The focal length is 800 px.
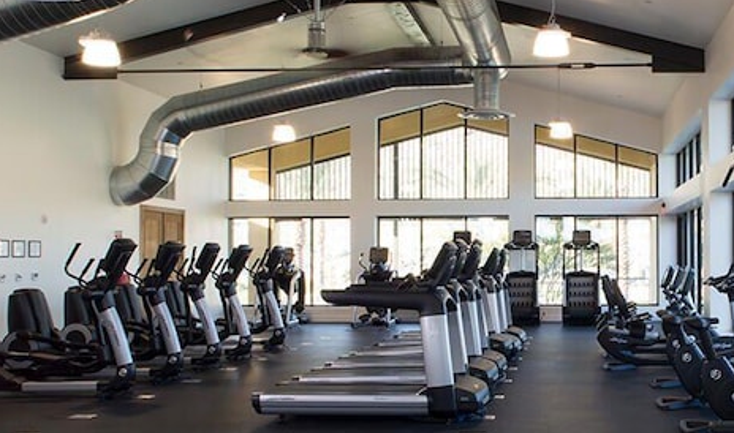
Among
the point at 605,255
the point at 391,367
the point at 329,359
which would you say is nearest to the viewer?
the point at 391,367

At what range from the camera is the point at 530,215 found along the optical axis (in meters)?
15.1

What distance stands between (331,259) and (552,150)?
4826 millimetres

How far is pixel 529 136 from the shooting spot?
1512 centimetres

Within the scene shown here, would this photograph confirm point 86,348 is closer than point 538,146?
Yes

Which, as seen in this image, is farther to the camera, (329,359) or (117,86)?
(117,86)

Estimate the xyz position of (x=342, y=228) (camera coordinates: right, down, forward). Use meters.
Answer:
(-0.48, 0.24, 15.90)

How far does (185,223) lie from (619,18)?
8365mm

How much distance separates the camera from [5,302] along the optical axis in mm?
9683

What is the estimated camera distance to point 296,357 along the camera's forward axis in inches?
394

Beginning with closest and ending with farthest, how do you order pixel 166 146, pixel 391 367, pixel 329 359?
pixel 391 367 < pixel 329 359 < pixel 166 146

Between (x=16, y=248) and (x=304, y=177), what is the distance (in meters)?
6.96

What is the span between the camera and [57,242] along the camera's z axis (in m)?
10.7

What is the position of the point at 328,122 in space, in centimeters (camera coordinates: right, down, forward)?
(-75, -185, 1583)

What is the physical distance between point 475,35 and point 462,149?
673cm

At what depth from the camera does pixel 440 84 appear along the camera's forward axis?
11.1m

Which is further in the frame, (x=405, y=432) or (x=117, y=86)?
(x=117, y=86)

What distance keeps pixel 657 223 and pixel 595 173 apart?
1490mm

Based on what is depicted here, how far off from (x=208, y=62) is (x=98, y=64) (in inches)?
192

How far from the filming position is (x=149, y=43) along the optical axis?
35.6 ft

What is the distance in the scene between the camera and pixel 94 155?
1160cm

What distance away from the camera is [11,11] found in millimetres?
7210

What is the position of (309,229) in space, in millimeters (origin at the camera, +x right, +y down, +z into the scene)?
(-1146, 272, 16074)
